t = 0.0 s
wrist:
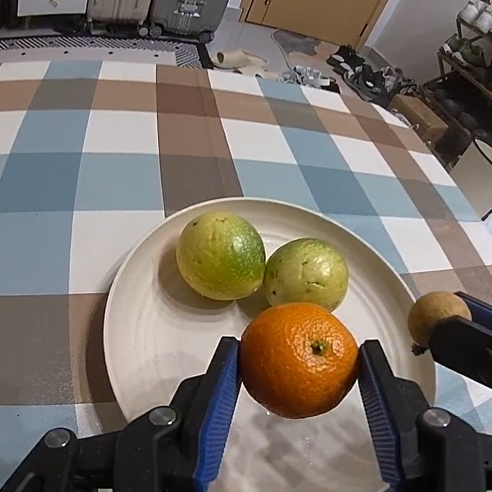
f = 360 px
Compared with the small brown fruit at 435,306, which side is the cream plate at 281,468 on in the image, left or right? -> Left
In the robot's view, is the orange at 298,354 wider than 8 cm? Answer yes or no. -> No
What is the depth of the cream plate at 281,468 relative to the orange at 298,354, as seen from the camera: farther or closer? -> Farther
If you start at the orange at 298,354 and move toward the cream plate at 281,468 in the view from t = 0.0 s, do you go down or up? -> Down
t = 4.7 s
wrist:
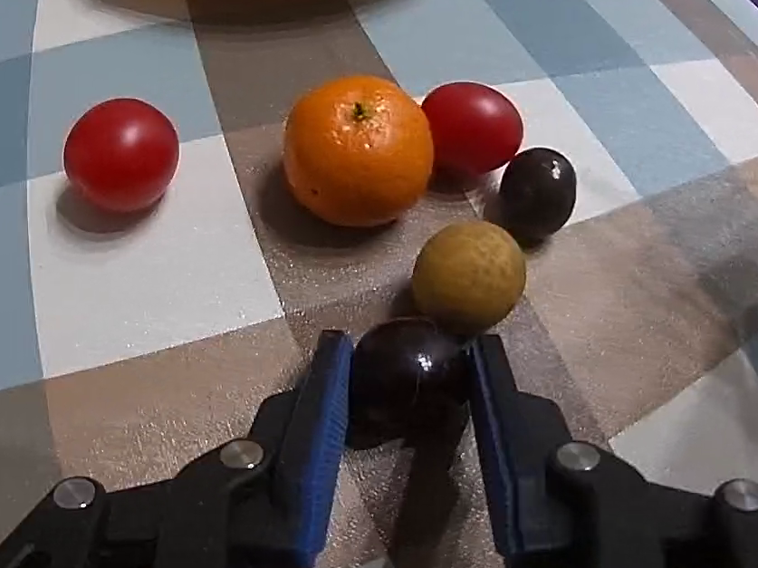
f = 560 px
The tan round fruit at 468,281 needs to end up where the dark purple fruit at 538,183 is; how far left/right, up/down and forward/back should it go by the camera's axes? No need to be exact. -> Right: 2 cm, up: 2 cm, forward: 3 cm
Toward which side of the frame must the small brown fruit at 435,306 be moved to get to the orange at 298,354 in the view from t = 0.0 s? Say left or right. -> Left
